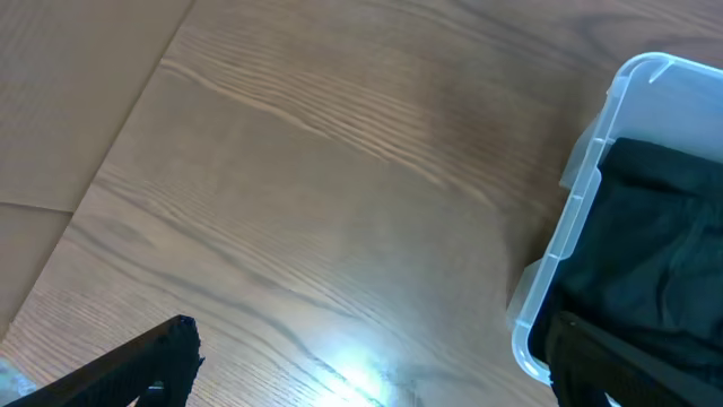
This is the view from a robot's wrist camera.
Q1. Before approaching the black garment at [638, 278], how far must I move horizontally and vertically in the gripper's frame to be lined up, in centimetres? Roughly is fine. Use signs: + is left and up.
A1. -26, -14

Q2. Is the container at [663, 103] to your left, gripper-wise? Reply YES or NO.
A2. NO

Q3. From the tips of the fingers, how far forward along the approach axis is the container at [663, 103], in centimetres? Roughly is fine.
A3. 27

